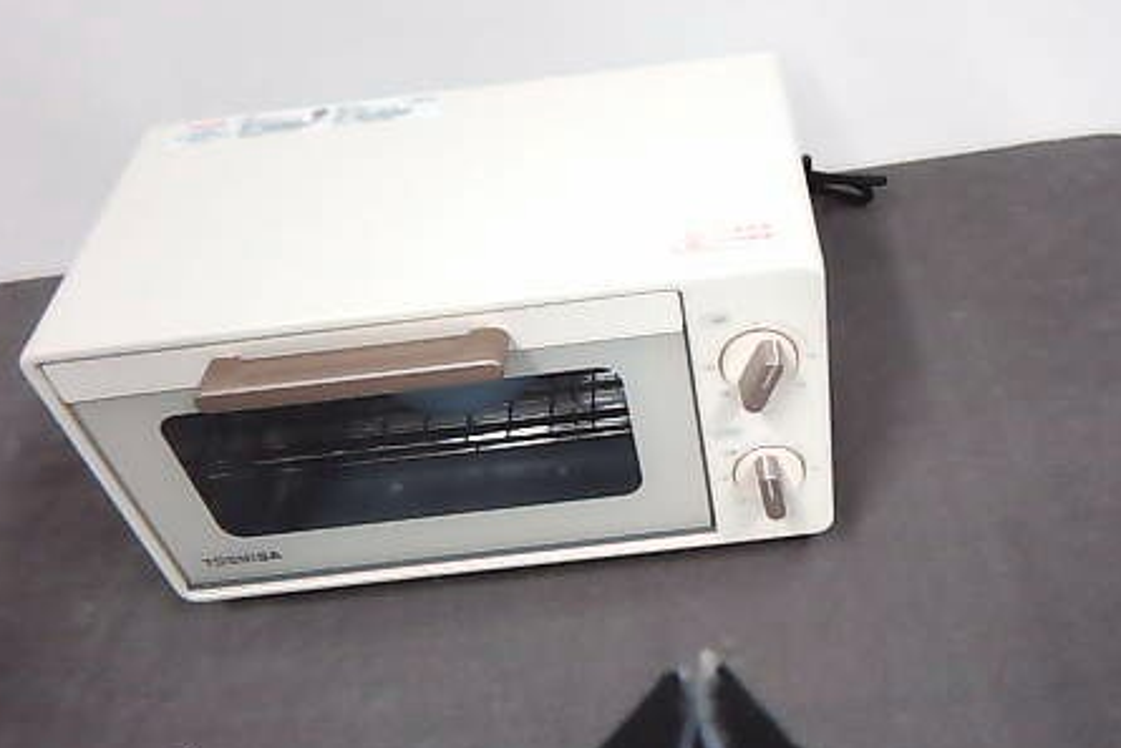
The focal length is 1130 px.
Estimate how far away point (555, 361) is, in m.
0.524
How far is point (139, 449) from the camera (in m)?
0.546
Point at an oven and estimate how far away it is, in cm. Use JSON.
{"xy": [432, 303], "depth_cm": 49.9}
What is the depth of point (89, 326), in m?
0.510
